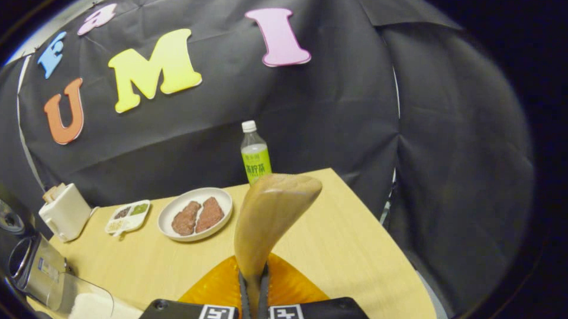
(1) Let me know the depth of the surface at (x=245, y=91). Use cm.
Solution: 57.4 centimetres, roughly.
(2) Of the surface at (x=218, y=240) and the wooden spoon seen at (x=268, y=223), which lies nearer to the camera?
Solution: Going with the wooden spoon seen at (x=268, y=223).
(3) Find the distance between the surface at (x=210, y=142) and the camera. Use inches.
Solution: It's 23.6 inches away.
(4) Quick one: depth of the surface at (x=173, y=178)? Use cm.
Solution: 60.3 centimetres, roughly.
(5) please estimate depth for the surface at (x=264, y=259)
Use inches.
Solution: Depth: 3.7 inches.
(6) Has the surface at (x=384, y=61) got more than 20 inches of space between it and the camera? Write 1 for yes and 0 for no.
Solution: 1
